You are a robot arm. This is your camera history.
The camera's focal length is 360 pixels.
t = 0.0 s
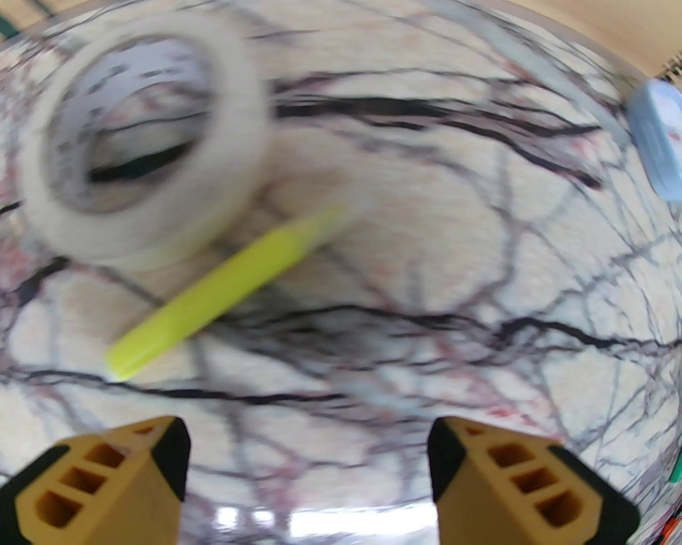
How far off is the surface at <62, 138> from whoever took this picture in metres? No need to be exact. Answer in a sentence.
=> Measured from the camera, the surface at <62, 138> is 0.12 m away.
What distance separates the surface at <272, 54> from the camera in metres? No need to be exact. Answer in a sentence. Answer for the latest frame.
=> The range from the camera to the surface at <272, 54> is 0.16 m.
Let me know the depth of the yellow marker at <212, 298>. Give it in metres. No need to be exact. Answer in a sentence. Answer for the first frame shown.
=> In camera coordinates, the yellow marker at <212, 298> has a depth of 0.13 m.
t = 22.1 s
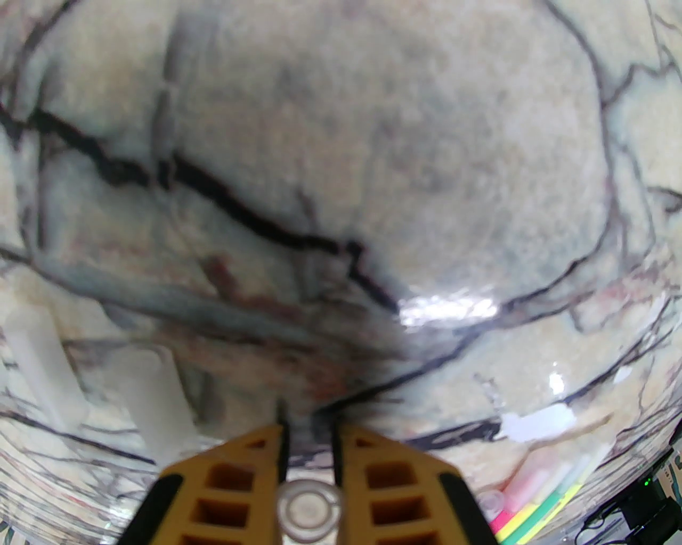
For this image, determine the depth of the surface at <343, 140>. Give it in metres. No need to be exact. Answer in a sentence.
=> The surface at <343, 140> lies at roughly 0.06 m from the camera.
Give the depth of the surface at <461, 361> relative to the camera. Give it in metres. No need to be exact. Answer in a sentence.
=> The distance from the camera to the surface at <461, 361> is 0.08 m.
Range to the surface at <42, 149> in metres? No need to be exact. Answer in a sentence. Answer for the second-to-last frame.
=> The distance from the camera to the surface at <42, 149> is 0.11 m.
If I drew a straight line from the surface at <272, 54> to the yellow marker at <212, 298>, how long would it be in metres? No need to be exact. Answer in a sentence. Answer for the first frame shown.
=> The 3D distance between the surface at <272, 54> and the yellow marker at <212, 298> comes to 0.12 m.
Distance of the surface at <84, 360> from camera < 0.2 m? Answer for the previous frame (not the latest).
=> yes
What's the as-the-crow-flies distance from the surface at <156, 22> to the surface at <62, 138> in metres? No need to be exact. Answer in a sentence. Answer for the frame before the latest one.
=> Going straight from the surface at <156, 22> to the surface at <62, 138> covers 0.07 m.
